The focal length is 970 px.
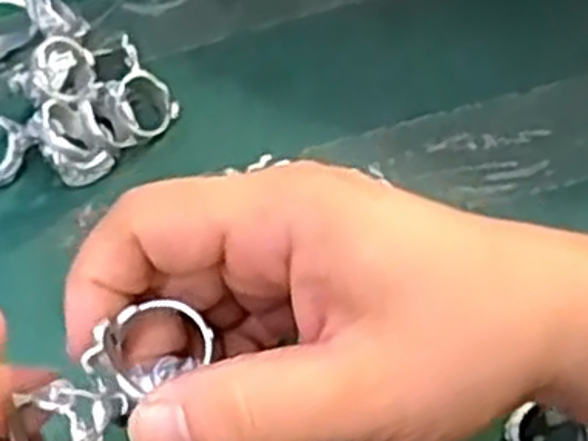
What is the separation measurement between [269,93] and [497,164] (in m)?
0.09

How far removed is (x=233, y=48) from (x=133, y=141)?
57 millimetres

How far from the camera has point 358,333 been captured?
0.21 metres

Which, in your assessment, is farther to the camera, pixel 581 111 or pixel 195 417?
pixel 581 111

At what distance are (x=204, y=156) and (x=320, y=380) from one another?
0.16 metres

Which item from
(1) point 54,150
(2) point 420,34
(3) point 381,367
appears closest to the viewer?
(3) point 381,367

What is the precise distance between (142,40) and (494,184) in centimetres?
14.9

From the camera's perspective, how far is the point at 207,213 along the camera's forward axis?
0.22 meters

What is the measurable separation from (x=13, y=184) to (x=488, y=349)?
0.21m

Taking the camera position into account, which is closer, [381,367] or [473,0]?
[381,367]

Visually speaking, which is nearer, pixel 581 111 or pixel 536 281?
pixel 536 281

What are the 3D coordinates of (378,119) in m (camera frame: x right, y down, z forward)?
(0.032, -0.038, 0.361)

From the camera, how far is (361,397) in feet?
0.69

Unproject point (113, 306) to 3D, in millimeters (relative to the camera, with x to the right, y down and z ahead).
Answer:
(-42, 20, 227)

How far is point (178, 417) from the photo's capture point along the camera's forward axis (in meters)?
0.22

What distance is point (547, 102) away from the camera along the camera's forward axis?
369 millimetres

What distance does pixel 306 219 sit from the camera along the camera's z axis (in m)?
0.21

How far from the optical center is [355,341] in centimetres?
20.9

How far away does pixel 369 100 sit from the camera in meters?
0.36

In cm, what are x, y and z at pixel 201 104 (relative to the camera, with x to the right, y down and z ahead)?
(-3.5, -4.4, 36.5)

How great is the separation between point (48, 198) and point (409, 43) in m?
0.15

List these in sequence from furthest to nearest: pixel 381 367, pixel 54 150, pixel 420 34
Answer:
pixel 420 34, pixel 54 150, pixel 381 367

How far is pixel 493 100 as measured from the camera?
0.37 meters
